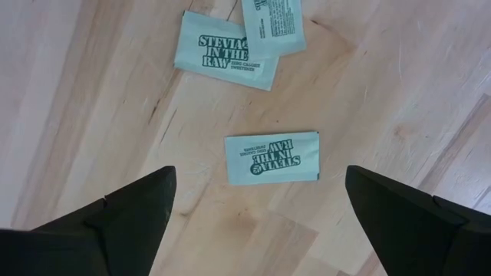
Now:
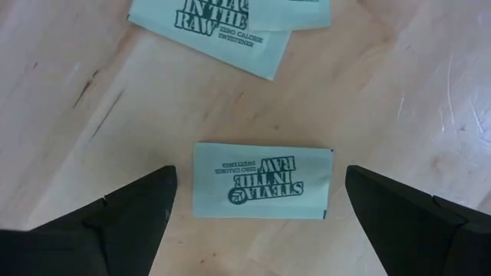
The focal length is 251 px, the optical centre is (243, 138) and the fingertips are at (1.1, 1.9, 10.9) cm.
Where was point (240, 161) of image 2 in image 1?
[255, 146]
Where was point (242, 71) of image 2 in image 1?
[249, 88]
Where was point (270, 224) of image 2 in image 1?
[281, 186]
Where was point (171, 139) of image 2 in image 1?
[209, 136]
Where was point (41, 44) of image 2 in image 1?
[126, 89]
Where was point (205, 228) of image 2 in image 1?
[238, 192]
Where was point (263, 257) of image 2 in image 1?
[279, 208]
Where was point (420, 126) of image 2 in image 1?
[381, 108]
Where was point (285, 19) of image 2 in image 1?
[273, 49]
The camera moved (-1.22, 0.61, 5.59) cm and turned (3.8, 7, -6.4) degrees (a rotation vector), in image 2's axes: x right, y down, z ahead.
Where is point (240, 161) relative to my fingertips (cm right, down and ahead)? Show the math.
In image 1: (255, 146)
Lens distortion: small
With the camera's turn undone = (255, 146) rotated by (-3.8, -7, 6.4) degrees = (222, 162)
Shift in x = 222 - 240 = -18 px
Pixels from centre = 222 - 243 = -21 px
Depth = (focal length * move right - pixels from centre * move ahead) / shift = (251 * (-1.22) - (-21) * 5.59) / (-18) = (-306.22 - (-117.39)) / (-18) = -188.83 / (-18) = 10.5 cm
Right of the camera = (x - centre x) * depth / focal length = (240 - 243) * 10.5 / 251 = -0.1 cm
Down from the camera = (y - centre y) * depth / focal length = (161 - 138) * 10.5 / 251 = 1.0 cm
From the fingertips = (right, down, depth) - fingertips = (-0.1, 1.0, 10.5) - (1.1, 1.9, 10.9) = (-1.2, -0.9, -0.4) cm
Between the fingers? yes
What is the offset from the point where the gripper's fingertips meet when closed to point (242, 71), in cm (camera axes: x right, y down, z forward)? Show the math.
In image 1: (249, 88)
Lens distortion: small
With the camera's turn undone = (249, 88) rotated by (-3.8, -7, 6.4) degrees = (223, 104)
Shift in y = 104 - 71 = 33 px
Pixels from centre = 104 - 138 = -34 px
Depth = (focal length * move down - pixels from centre * move ahead) / shift = (251 * 0.61 - (-34) * 5.59) / 33 = (153.11 - (-190.06)) / 33 = 343.17 / 33 = 10.4 cm
Right of the camera = (x - centre x) * depth / focal length = (242 - 243) * 10.4 / 251 = 0.0 cm
Down from the camera = (y - centre y) * depth / focal length = (71 - 138) * 10.4 / 251 = -2.8 cm
From the fingertips = (right, down, depth) - fingertips = (0.0, -2.8, 10.4) - (1.1, 1.9, 10.9) = (-1.1, -4.7, -0.5) cm
Between the fingers? no
